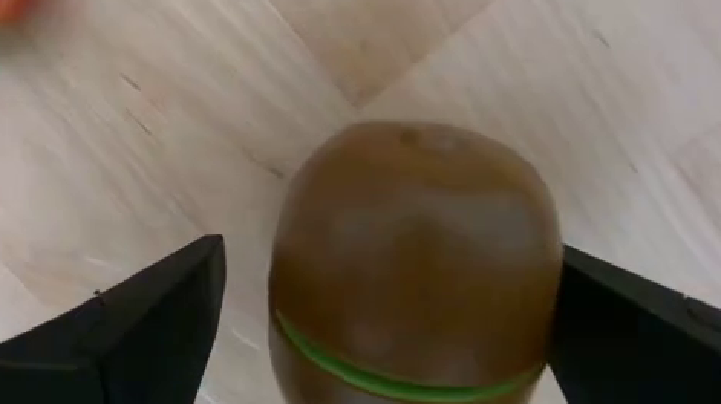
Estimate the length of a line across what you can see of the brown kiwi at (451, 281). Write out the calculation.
Physical span ≈ 5.5 cm
Endpoints: (268, 281), (559, 281)
Span in pixels = 559 - 268 = 291 px
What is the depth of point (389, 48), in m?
0.115
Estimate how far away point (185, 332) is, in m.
0.084
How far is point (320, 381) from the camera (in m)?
0.092
